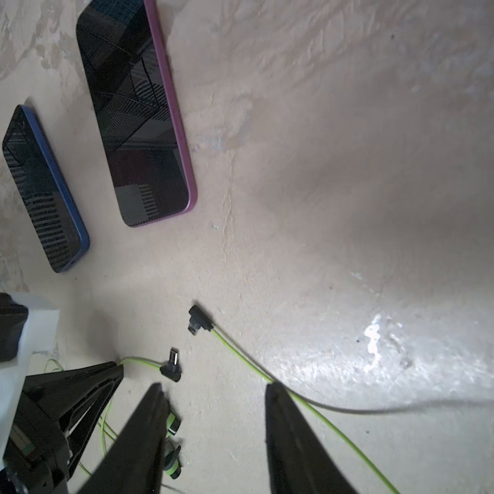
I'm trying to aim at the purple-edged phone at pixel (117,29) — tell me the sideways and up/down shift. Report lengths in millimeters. Before approaching the purple-edged phone, the arm must first move 71 millimetres to the left and 127 millimetres up.
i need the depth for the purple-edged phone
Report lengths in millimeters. The purple-edged phone appears at a camera distance of 195 millimetres.
